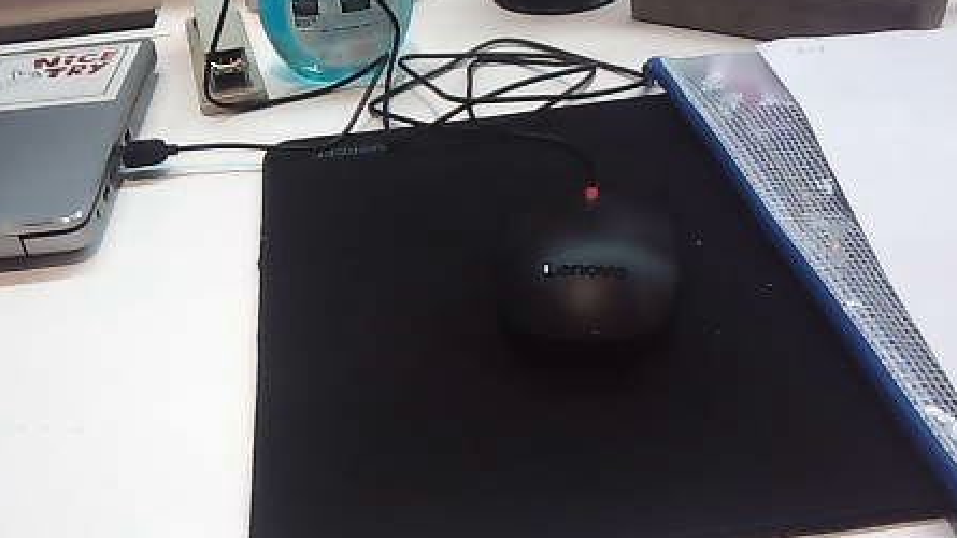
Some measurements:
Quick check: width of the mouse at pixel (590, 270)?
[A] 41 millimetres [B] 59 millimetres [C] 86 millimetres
B
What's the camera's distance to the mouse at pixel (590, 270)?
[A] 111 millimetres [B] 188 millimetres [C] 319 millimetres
C
